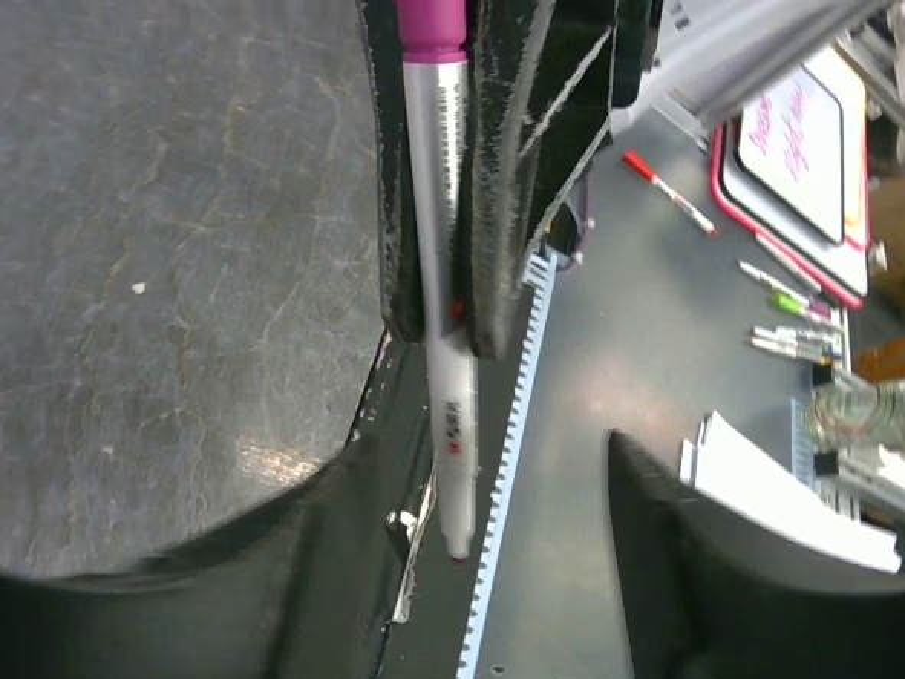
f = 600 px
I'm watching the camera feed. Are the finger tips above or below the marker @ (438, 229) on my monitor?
Below.
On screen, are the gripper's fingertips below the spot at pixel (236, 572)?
No.
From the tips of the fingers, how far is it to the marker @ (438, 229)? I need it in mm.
59 millimeters.
